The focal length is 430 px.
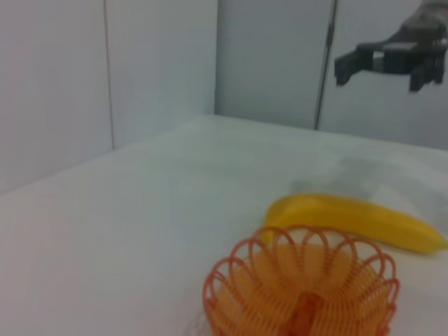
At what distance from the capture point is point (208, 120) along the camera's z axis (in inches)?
36.97

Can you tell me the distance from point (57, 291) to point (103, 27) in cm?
41.7

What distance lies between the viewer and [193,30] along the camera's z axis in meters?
0.858

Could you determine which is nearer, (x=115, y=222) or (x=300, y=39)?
(x=115, y=222)

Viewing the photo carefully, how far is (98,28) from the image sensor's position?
24.63 inches

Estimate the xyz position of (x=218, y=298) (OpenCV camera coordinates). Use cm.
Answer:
(0.0, 9.4, 31.0)

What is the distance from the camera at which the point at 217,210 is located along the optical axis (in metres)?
0.516

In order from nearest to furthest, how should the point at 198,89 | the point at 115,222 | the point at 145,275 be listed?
1. the point at 145,275
2. the point at 115,222
3. the point at 198,89

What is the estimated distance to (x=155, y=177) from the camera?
61.1 cm

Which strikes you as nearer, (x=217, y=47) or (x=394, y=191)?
(x=394, y=191)

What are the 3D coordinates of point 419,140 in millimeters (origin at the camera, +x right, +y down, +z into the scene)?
(395, -58, 849)

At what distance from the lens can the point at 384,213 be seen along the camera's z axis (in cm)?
45.7

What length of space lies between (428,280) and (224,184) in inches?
11.20

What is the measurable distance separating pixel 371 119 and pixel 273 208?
49.6 cm

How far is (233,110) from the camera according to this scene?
3.275 ft

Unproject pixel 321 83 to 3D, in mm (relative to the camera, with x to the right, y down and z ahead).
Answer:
(212, -181, 895)

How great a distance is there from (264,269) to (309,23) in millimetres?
653

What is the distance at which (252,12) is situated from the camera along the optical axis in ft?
2.987

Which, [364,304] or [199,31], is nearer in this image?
[364,304]

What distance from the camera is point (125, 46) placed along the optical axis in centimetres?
68.7

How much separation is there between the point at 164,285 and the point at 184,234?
9.1 cm

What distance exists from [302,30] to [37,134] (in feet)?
1.856

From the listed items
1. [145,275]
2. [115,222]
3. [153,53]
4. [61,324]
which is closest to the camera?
[61,324]
